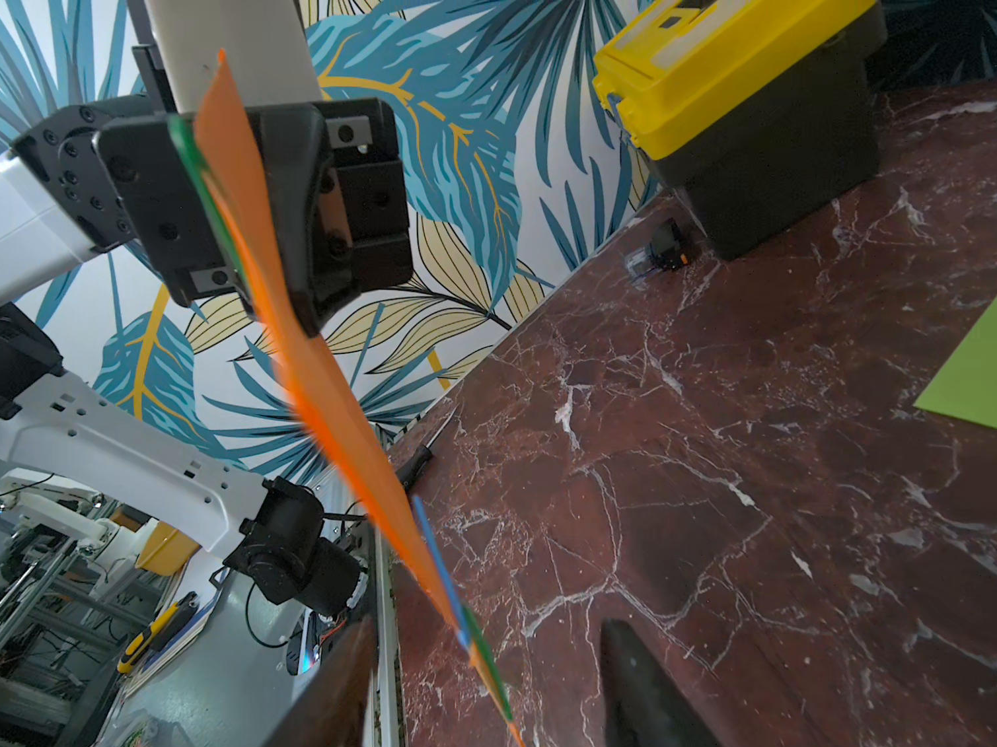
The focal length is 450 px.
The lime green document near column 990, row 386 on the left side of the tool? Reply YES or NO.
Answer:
NO
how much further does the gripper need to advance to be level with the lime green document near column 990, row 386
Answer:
The lime green document near column 990, row 386: 6.4 in.
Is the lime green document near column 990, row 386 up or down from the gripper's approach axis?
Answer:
Move down.
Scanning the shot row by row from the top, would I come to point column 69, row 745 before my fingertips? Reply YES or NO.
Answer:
NO.
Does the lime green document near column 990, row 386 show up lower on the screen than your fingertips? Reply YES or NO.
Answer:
NO.
